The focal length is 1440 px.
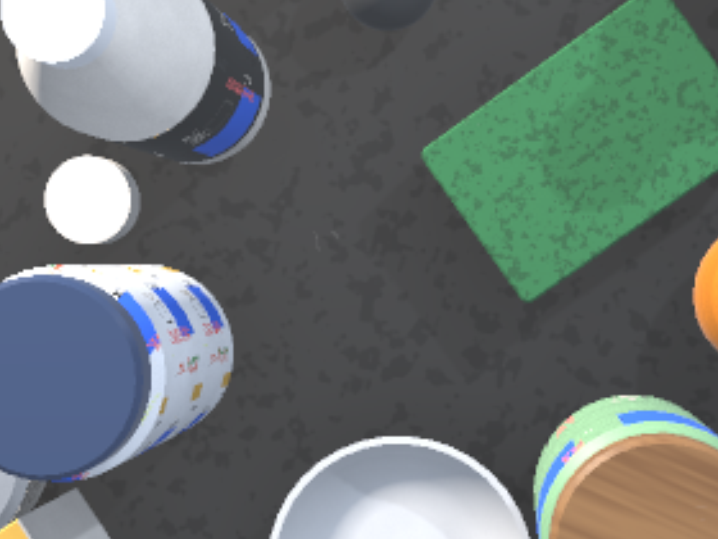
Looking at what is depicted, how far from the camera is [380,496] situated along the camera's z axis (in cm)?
59.1

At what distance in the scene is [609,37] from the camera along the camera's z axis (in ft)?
1.798

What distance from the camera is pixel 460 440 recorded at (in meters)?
0.592

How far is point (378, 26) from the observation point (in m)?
0.570

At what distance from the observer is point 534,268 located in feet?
1.809

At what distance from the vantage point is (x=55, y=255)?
0.609m

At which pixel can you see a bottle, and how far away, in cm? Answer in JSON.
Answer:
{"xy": [134, 55], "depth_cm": 44.1}

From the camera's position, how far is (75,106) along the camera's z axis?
455 millimetres

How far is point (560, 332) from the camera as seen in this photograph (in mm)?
587

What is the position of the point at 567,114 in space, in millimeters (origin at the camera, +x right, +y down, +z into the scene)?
(80, -59, 550)
